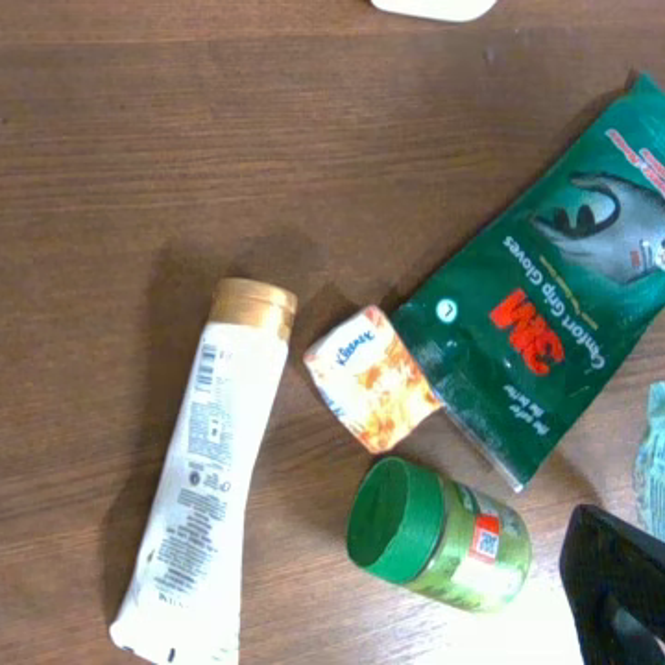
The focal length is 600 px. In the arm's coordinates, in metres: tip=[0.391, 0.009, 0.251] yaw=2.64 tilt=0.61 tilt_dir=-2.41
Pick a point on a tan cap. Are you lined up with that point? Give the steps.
Tan cap: pixel (252, 303)
Going straight down, the gripper lands at: (165, 443)
Gap right in the picture ≈ 0.041 m
Gap up in the picture ≈ 0.076 m
Picture right, in the arm's axes = (cos(yaw), sin(yaw)) = (cos(2.64), sin(2.64)) = (-0.877, 0.481)
Picture up, in the arm's axes = (-sin(yaw), cos(yaw)) = (-0.481, -0.877)
Move = gap right × picture right + gap up × picture up = 0.041 × (-0.877, 0.481) + 0.076 × (-0.481, -0.877) = (-0.073, -0.047) m
Goal = tip + move = (0.391, 0.009) + (-0.073, -0.047) = (0.318, -0.038) m
Length of the move = √((-0.073)² + (-0.047)²) = 0.087 m
Lined up (within 0.02 m)? 0.087 ≥ 0.02, so no
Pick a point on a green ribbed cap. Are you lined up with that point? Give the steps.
Green ribbed cap: pixel (394, 523)
Going straight down, the gripper lands at: (165, 443)
Gap right in the picture ≈ 0.117 m
Gap up in the picture ≈ -0.039 m
Picture right, in the arm's axes = (cos(yaw), sin(yaw)) = (cos(2.64), sin(2.64)) = (-0.877, 0.481)
Picture up, in the arm's axes = (-sin(yaw), cos(yaw)) = (-0.481, -0.877)
Move = gap right × picture right + gap up × picture up = 0.117 × (-0.877, 0.481) + (-0.039) × (-0.481, -0.877) = (-0.084, 0.090) m
Goal = tip + move = (0.391, 0.009) + (-0.084, 0.090) = (0.307, 0.099) m
Length of the move = √((-0.084)² + 0.090²) = 0.123 m
Lined up (within 0.02 m)? 0.123 ≥ 0.02, so no
